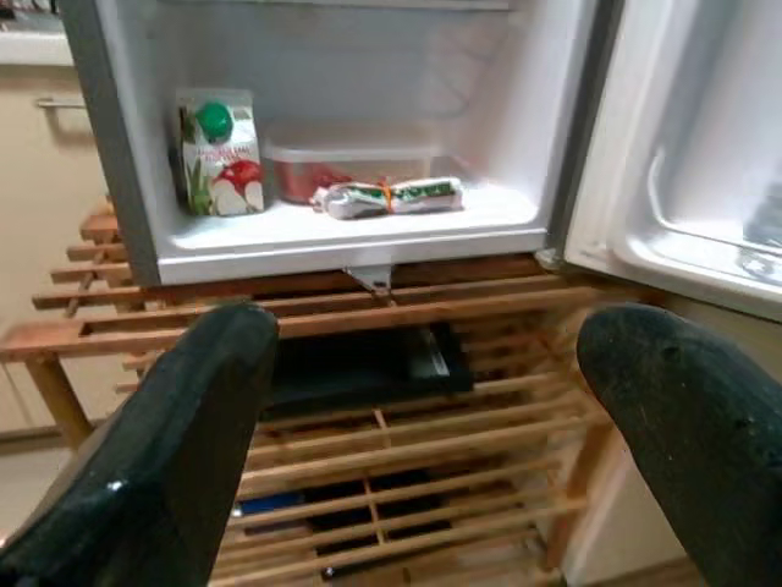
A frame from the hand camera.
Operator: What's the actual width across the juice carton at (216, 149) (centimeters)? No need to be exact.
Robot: ~7 centimeters
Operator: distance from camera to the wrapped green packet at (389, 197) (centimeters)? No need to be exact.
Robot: ~48 centimeters
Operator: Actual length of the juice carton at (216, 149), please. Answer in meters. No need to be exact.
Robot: ~0.11 meters
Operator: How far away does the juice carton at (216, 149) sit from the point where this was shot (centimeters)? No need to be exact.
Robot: ~44 centimeters
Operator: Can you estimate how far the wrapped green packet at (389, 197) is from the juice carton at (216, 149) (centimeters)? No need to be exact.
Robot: ~16 centimeters
